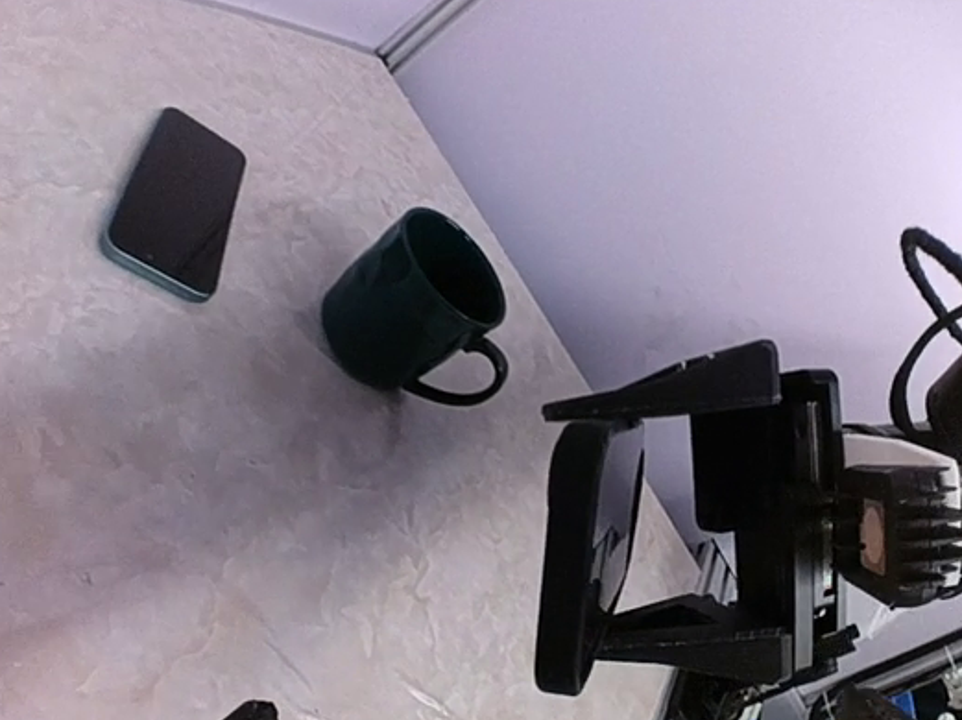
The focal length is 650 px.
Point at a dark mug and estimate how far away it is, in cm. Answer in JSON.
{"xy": [420, 300], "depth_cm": 35.2}
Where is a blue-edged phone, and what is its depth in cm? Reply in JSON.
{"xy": [168, 226], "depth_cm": 30.0}
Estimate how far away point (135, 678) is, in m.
0.20
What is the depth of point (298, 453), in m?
0.33
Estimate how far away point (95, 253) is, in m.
0.26
